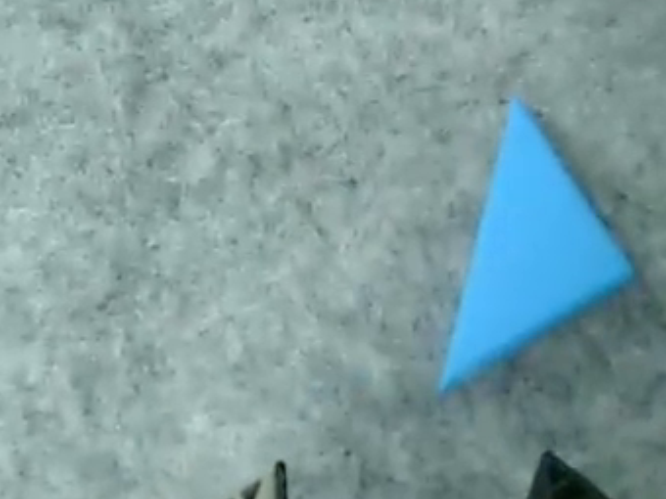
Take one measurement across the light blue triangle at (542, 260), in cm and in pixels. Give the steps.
Actual size ≈ 2.4 cm
Opposite edges: (475, 244), (627, 282)
Size in pixels = √((627 − 475)² + (282 − 244)²) = 157 px
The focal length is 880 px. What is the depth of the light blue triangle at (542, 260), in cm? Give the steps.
Distance = focal length × actual size / size in pixels = 880 × 2.4 / 157 = 13.5 cm
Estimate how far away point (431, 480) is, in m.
0.141
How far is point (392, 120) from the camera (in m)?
0.152
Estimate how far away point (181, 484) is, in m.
0.147
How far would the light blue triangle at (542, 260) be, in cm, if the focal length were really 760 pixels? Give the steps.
Distance = focal length × actual size / size in pixels = 760 × 2.4 / 157 = 11.6 cm
